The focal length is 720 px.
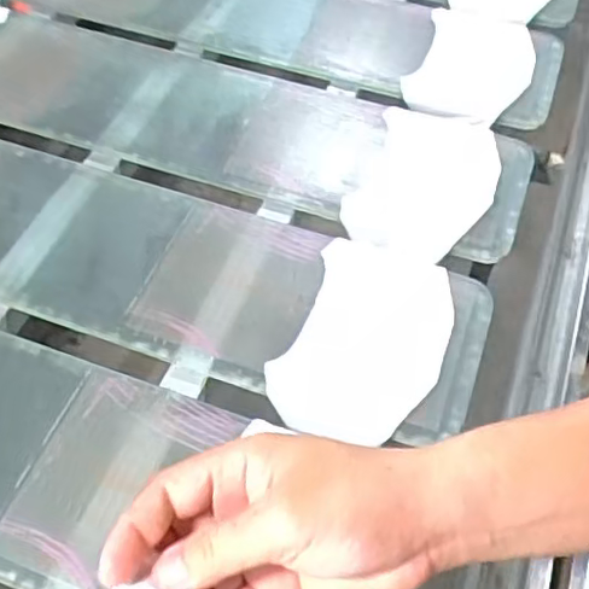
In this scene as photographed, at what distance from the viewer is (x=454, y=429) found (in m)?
0.65

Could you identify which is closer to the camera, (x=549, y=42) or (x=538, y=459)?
(x=538, y=459)

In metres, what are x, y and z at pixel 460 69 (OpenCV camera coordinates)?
(0.222, -0.300, 0.972)

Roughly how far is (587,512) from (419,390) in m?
0.39

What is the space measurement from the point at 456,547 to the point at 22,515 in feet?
1.35

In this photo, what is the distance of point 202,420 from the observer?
646 mm

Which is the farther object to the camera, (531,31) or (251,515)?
(531,31)

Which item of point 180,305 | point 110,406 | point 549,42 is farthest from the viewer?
point 549,42

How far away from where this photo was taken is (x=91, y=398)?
654 millimetres

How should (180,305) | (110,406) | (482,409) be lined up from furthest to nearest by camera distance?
(482,409) → (180,305) → (110,406)

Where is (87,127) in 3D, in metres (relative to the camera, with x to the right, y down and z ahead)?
(-0.248, -0.200, 0.870)

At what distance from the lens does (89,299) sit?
721 mm

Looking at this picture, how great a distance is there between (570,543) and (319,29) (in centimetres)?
82.4

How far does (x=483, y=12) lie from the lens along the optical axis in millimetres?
1059

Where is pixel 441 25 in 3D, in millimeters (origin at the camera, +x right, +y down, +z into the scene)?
(206, -377, 1024)

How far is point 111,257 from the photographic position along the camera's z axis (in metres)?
0.75

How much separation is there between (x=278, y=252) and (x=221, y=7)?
1.452ft

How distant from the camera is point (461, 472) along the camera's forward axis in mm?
308

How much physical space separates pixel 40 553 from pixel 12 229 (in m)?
0.34

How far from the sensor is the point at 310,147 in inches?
33.53

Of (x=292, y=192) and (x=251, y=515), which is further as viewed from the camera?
(x=292, y=192)

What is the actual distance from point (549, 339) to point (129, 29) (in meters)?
0.69

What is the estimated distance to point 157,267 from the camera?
29.14 inches
